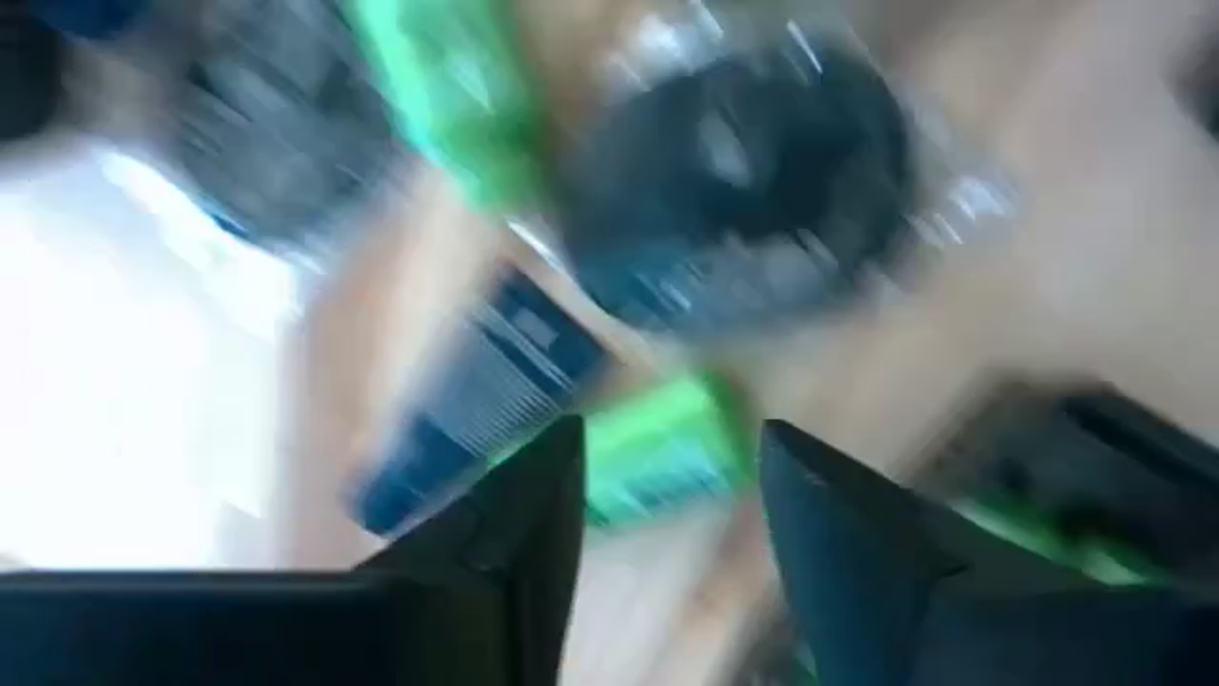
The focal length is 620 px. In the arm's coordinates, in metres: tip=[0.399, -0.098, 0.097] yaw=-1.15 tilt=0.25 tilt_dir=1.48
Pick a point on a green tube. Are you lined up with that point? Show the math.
Green tube: at (658, 448)
Where the gripper would land: (706, 350)
Gap right in the picture ≈ -0.012 m
Gap up in the picture ≈ -0.026 m
Picture right, in the arm's axes = (cos(yaw), sin(yaw)) = (cos(-1.15), sin(-1.15)) = (0.408, -0.913)
Picture up, in the arm's axes = (-sin(yaw), cos(yaw)) = (0.913, 0.408)
Move = gap right × picture right + gap up × picture up = -0.012 × (0.408, -0.913) + (-0.026) × (0.913, 0.408) = (-0.029, 0.000) m
Goal = tip + move = (0.399, -0.098) + (-0.029, 0.000) = (0.370, -0.098) m
Distance to move = √((-0.029)² + 0.000²) = 0.029 m
Lined up (within 0.02 m)? 0.029 ≥ 0.02, so no
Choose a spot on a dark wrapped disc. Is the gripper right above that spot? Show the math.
Dark wrapped disc: at (743, 181)
Where the gripper would land: (706, 350)
Gap right in the picture ≈ 0.009 m
Gap up in the picture ≈ 0.050 m
Picture right, in the arm's axes = (cos(yaw), sin(yaw)) = (cos(-1.15), sin(-1.15)) = (0.408, -0.913)
Picture up, in the arm's axes = (-sin(yaw), cos(yaw)) = (0.913, 0.408)
Move = gap right × picture right + gap up × picture up = 0.009 × (0.408, -0.913) + 0.050 × (0.913, 0.408) = (0.049, 0.012) m
Goal = tip + move = (0.399, -0.098) + (0.049, 0.012) = (0.448, -0.086) m
Distance to move = √(0.049² + 0.012²) = 0.050 m
Lined up (within 0.02 m)? 0.050 ≥ 0.02, so no
